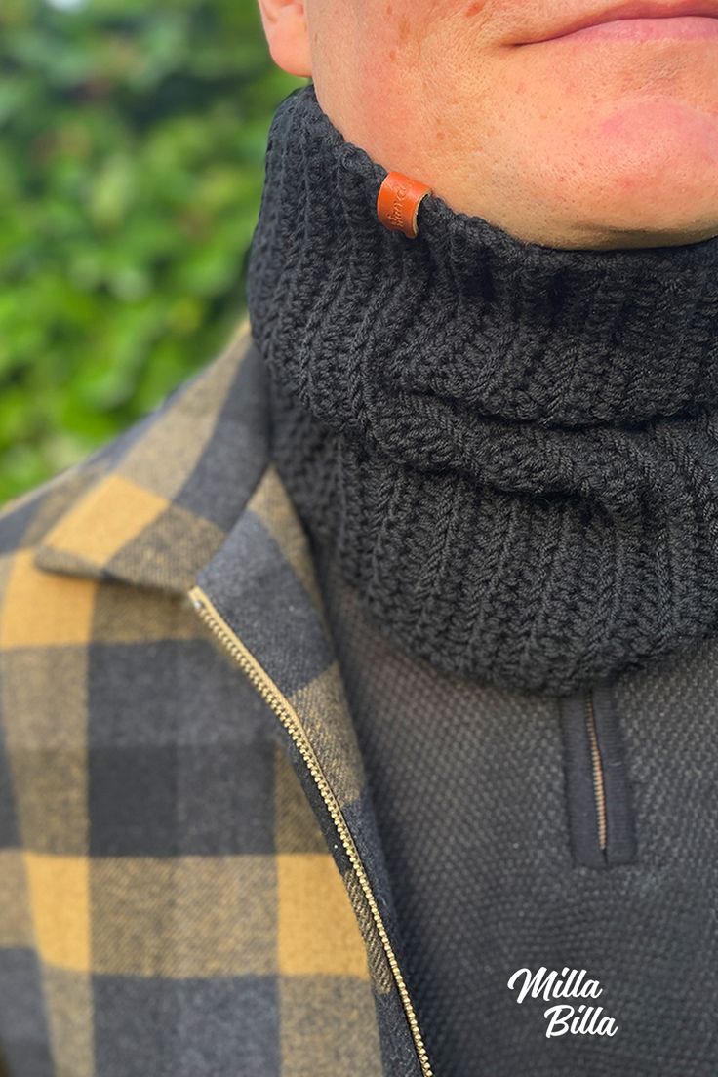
Query: How far is the zipper tape seen at column 596, row 779 located from the orange leather tag seen at column 401, row 203, in centimeters?
Result: 14.4 cm
Query: How far is the gold zipper seen at column 596, row 773 located from the spot at pixel column 205, row 479, in centimeters?
Result: 13.8 cm
Query: How far is the spot at pixel column 711, row 782 located from the spot at pixel column 383, row 525, in centimeters?
Result: 10.0 cm
Query: How much distance separates the camera from the zipper tape seen at column 596, row 779, in centimeters?
Result: 39.2 cm
Query: Looking at this photo, what's the depth of the spot at pixel column 205, row 479, in centimeters?
Result: 45.4 cm
Query: Is the separation between the gold zipper seen at column 596, row 773 and the camera under 80 cm?
Result: Yep
